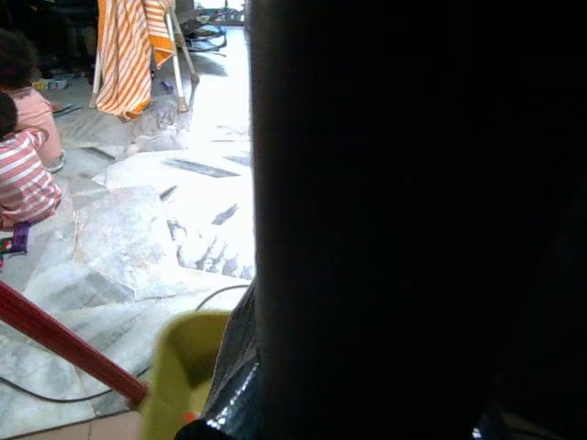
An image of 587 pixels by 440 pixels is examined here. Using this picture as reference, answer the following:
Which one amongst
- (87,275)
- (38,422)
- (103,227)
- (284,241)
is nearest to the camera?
(284,241)

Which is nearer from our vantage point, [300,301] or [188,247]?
[300,301]

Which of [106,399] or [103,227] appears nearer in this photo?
[106,399]

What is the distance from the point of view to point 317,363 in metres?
0.07

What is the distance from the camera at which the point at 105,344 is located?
34.84 inches

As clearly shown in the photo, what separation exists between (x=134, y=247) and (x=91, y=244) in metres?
0.13

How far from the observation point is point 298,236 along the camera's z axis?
62 millimetres

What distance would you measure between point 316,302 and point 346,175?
0.075ft

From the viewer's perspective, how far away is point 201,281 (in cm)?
105.3

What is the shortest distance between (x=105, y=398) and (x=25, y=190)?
70.5 cm

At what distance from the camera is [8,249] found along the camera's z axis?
3.558ft

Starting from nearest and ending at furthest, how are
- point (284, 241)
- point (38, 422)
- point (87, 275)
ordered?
point (284, 241), point (38, 422), point (87, 275)

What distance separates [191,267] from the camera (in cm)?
109.5

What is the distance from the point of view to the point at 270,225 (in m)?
0.06

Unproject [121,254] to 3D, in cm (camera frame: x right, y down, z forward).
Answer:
(-51.7, 11.4, 111.4)

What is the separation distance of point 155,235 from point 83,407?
54.0 cm

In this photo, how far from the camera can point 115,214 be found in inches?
49.66

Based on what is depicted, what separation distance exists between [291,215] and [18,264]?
126.9 cm

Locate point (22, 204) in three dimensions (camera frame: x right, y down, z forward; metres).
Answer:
(-0.832, -0.036, 1.132)

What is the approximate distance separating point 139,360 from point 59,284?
1.161ft

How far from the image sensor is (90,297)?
0.98 m

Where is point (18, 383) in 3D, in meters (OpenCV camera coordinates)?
(-0.596, 0.364, 0.804)

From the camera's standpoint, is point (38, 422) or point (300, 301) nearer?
point (300, 301)
